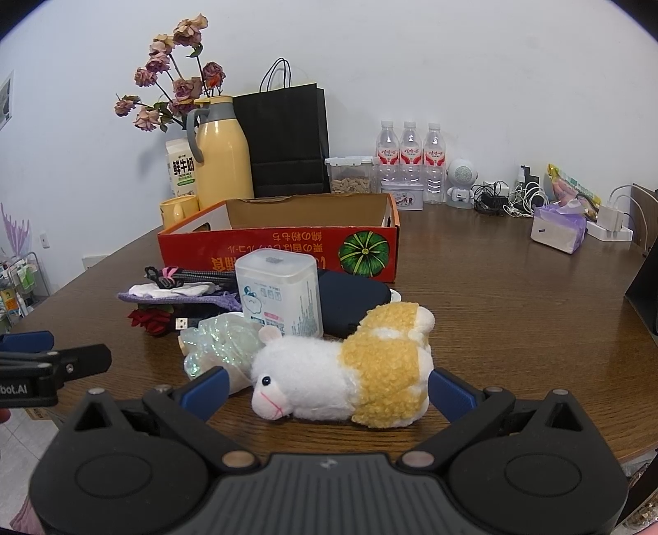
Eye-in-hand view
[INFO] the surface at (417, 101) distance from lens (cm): 68.2
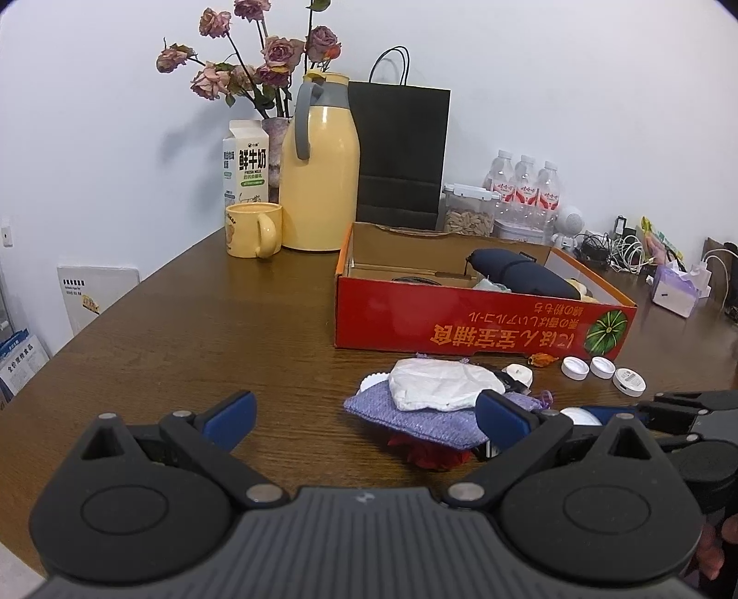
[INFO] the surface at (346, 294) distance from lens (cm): 28.7
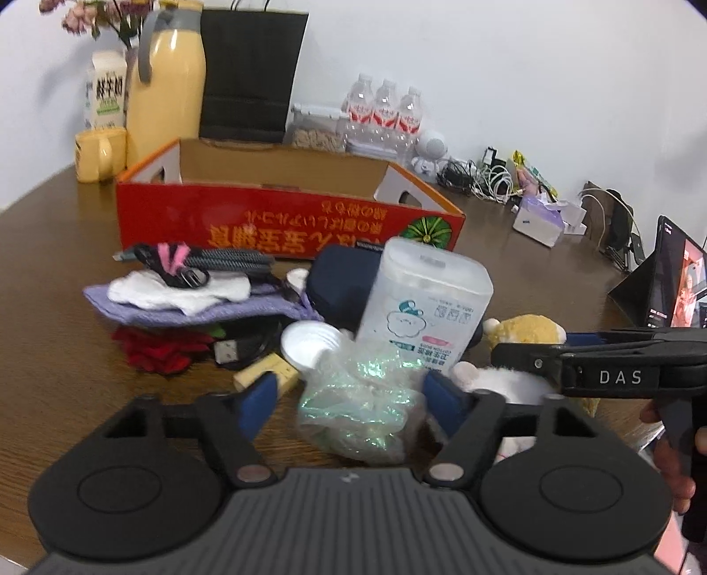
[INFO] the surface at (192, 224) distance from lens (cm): 24.9
